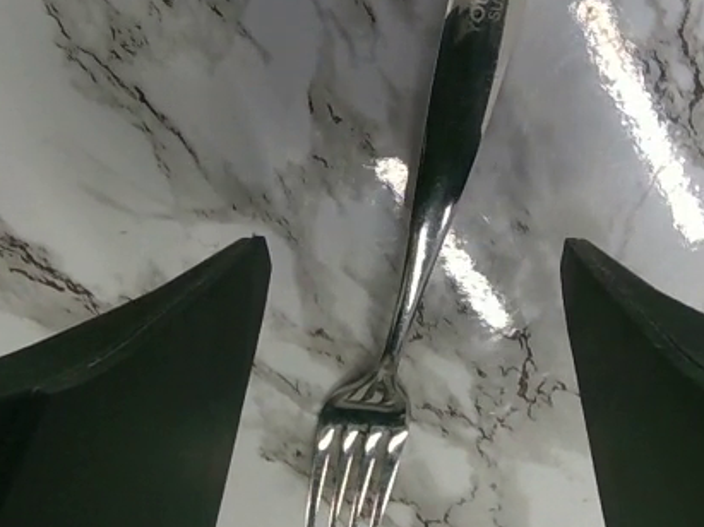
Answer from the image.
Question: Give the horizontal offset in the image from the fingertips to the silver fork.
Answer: left by 1.6 centimeters

